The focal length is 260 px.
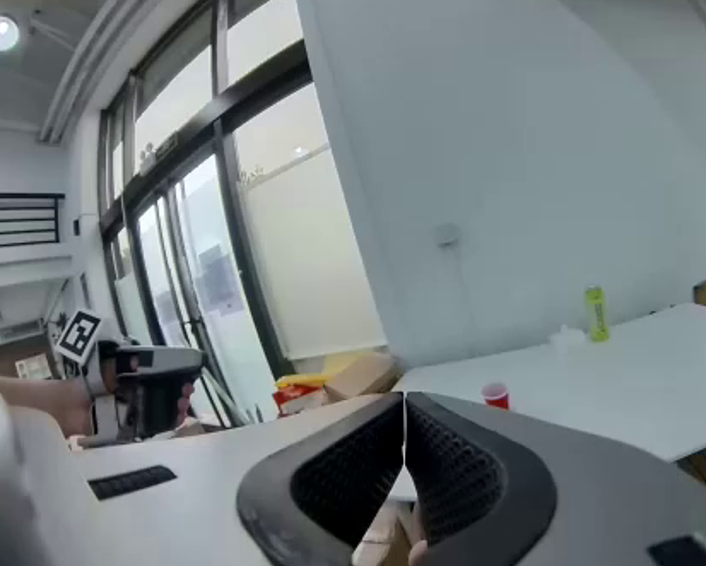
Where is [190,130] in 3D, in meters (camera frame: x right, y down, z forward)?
(-1.281, -1.110, 1.692)

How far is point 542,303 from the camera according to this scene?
32.91 inches

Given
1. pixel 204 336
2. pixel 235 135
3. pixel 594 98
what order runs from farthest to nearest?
pixel 204 336 → pixel 235 135 → pixel 594 98

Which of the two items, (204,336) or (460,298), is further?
(204,336)

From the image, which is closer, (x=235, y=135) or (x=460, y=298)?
(x=460, y=298)

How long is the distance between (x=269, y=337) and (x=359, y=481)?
5.716 feet

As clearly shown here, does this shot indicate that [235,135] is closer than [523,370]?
No

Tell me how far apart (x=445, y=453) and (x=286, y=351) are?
1743 millimetres

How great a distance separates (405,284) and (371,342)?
524 millimetres

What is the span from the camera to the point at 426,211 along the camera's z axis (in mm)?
956

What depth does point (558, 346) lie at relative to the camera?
2.098 ft

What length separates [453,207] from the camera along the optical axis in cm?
91.3

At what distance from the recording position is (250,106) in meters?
1.547

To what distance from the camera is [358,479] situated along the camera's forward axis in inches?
3.23

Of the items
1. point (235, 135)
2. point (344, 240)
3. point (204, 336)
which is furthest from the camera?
point (204, 336)

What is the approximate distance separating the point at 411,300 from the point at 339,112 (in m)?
0.883

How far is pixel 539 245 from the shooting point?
2.651ft

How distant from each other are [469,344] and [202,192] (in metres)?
2.032

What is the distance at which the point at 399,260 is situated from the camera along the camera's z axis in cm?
103.1

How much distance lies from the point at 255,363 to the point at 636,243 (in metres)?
2.281

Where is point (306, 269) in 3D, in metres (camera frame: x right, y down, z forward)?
(-0.272, -0.078, 1.533)

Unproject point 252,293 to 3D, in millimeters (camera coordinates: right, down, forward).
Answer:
(-666, 71, 1708)

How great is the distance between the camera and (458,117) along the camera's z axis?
2.753 feet
